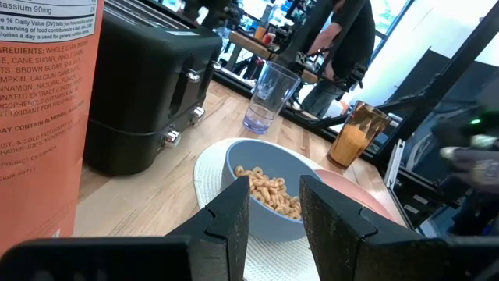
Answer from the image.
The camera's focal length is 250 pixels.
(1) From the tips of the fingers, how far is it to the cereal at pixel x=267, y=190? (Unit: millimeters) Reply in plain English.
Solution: Measured from the fingertips, the cereal at pixel x=267, y=190 is 223 mm away.
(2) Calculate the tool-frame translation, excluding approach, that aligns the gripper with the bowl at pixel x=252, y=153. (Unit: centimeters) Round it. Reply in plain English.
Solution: To center the bowl at pixel x=252, y=153 on the tool axis, the gripper moves 1 cm left and 8 cm down.
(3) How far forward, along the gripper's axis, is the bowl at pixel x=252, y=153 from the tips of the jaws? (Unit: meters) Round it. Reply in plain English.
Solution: Along the gripper's pointing direction, the bowl at pixel x=252, y=153 lies ahead of the fingertips by 0.25 m.
